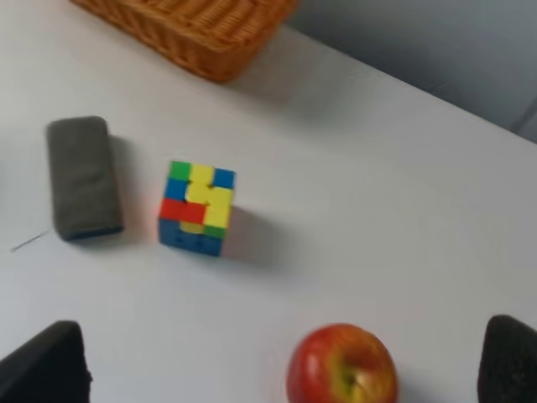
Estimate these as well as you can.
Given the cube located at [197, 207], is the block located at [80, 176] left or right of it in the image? Left
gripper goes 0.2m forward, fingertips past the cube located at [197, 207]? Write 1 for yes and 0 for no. 0
